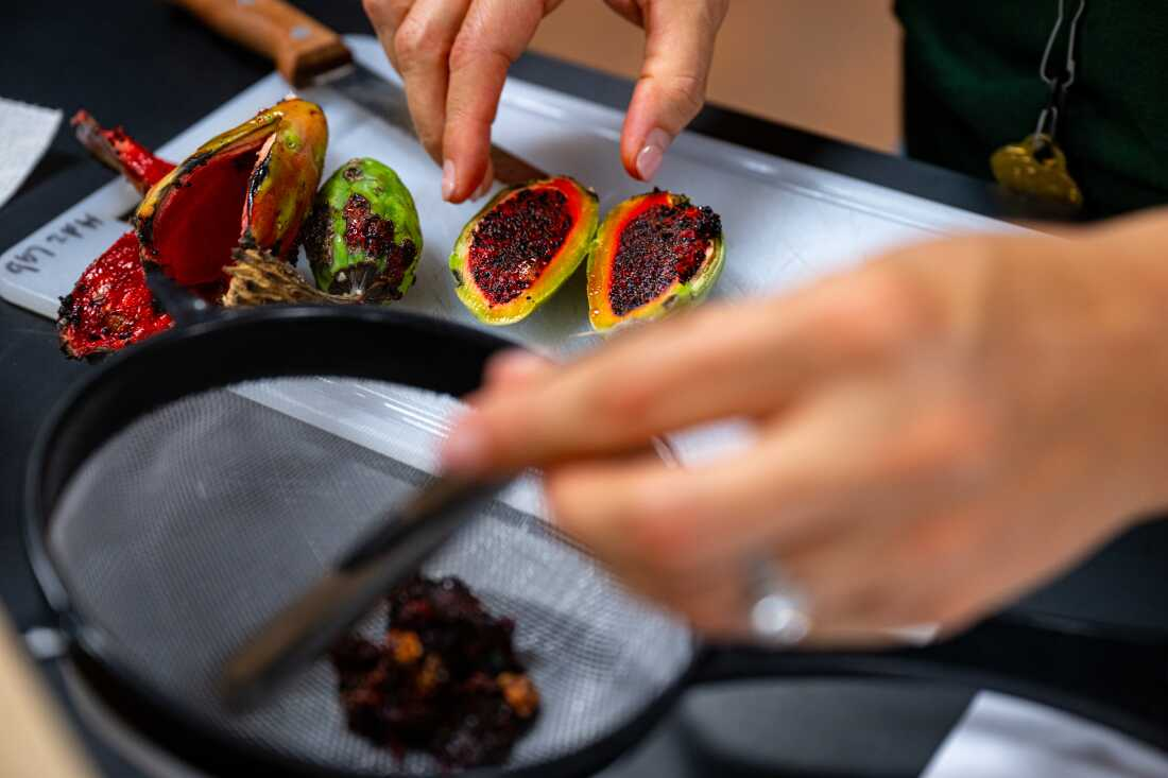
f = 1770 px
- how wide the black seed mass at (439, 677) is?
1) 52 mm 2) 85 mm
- 1
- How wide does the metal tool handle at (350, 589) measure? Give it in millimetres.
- 12 mm
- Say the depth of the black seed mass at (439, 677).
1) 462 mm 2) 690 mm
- 1
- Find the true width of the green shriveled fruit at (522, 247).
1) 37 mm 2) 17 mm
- 1
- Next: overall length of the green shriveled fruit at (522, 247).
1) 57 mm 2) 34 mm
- 1
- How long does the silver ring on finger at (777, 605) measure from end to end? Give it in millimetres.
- 19 mm
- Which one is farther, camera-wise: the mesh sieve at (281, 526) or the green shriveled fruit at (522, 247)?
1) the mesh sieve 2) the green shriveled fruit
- 2
